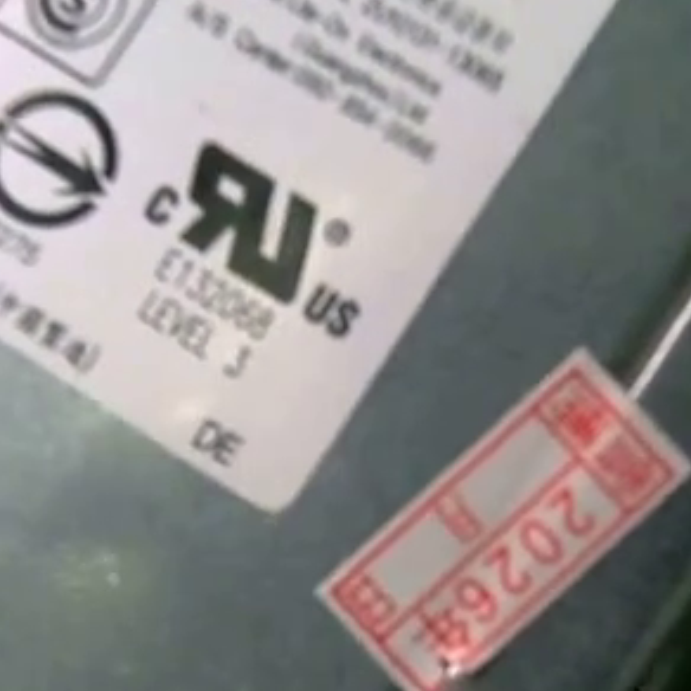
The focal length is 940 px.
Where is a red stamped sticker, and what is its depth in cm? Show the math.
Position in the image: (517, 519)
Opposite edges: (372, 654), (638, 409)
Span in the image = √((638 - 372)² + (654 - 409)²) = 362 px
Actual span ≈ 1.5 cm
Distance = focal length · actual span / span in the image = 940 · 1.5 / 362 = 3.9 cm
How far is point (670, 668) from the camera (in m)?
0.189
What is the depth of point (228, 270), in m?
0.039
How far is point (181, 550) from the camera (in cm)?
3.9
